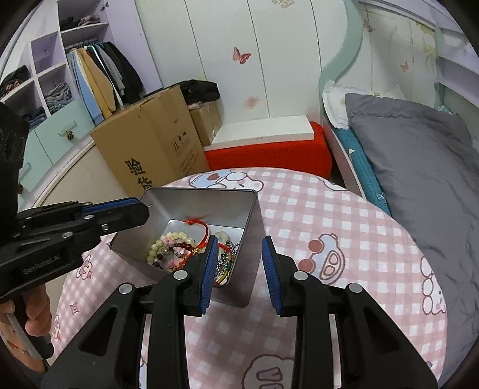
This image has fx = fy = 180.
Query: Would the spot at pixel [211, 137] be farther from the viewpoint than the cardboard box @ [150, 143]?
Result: yes
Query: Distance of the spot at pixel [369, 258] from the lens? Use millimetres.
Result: 153 mm.
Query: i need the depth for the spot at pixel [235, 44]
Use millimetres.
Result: Close to 906 mm.
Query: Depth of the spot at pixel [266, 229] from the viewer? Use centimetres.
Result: 21.6 cm from the camera.
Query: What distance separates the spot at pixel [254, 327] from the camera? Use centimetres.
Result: The camera is 13.7 cm from the spot at pixel [254, 327].
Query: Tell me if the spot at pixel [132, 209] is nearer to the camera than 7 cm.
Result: no
